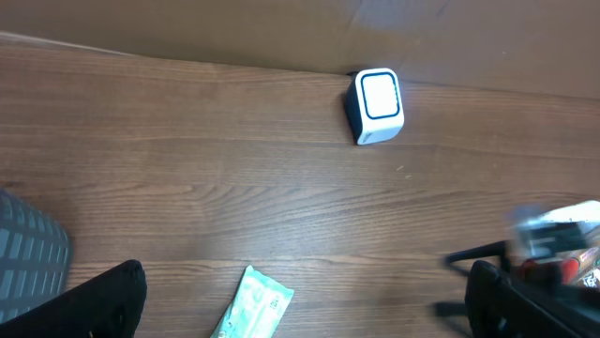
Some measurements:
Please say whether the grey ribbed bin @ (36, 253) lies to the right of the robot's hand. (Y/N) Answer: N.
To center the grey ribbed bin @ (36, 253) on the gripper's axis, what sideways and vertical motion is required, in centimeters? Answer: Move the gripper 30.4cm to the left and 16.5cm down.
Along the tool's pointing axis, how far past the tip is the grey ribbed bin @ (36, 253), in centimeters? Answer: 19.5cm from the fingertips.
